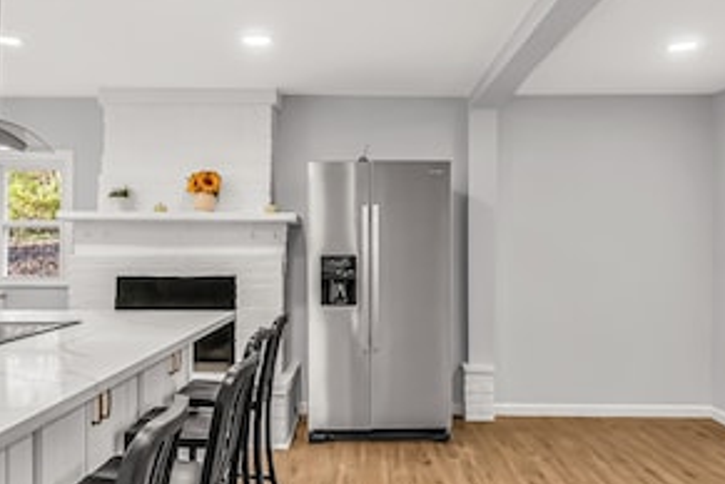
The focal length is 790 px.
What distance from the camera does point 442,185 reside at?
5292 millimetres

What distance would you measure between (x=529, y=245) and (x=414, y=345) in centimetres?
128

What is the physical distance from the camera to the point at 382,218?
5282mm

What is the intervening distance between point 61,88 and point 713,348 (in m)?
5.12

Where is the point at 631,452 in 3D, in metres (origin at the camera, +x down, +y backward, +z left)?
(1.28, -4.86, -1.63)

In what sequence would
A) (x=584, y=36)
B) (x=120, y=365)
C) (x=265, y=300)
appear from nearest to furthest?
(x=120, y=365) → (x=584, y=36) → (x=265, y=300)

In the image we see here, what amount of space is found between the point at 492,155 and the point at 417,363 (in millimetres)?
1648

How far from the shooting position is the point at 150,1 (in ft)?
12.3

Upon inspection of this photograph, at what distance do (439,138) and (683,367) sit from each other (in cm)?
246

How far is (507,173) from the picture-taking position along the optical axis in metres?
5.93

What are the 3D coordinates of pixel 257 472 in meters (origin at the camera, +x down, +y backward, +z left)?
(0.94, -3.26, 0.43)

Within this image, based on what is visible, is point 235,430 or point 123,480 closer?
point 123,480

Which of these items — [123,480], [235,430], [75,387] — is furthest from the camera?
[235,430]

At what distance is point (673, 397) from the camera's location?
5871 millimetres

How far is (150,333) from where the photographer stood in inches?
117

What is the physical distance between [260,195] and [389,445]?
1.96 meters

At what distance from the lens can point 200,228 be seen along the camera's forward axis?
18.5ft

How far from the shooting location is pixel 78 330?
3.02m

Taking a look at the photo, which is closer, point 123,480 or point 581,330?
point 123,480

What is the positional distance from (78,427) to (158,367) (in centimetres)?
93

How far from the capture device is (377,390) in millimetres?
5248

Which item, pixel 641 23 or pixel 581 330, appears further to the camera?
pixel 581 330

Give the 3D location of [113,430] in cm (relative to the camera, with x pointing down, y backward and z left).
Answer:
(62, -260, 82)
